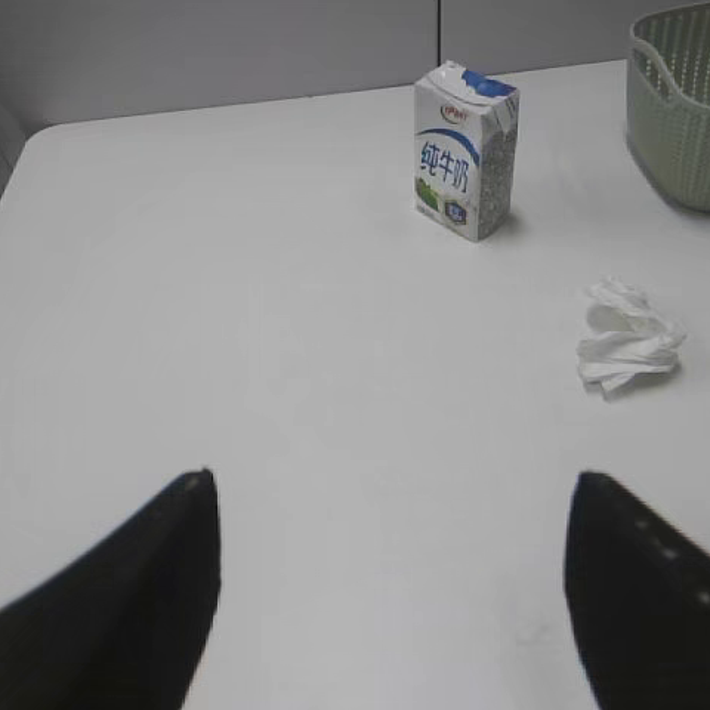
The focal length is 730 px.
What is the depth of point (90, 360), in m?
0.466
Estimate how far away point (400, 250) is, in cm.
51.8
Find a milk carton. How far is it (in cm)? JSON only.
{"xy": [468, 111], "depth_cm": 45.0}
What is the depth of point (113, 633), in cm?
7.9
